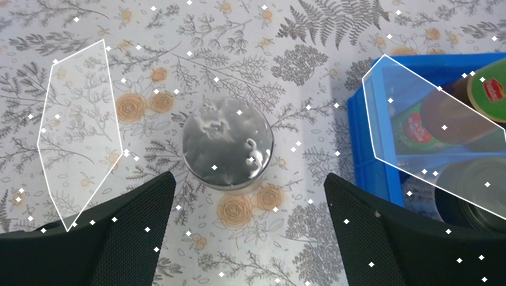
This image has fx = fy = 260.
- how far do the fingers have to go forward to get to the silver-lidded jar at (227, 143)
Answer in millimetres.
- Something like 18 mm.
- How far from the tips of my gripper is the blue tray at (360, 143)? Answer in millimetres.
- I estimate 178 mm.
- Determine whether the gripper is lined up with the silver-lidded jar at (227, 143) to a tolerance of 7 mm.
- no
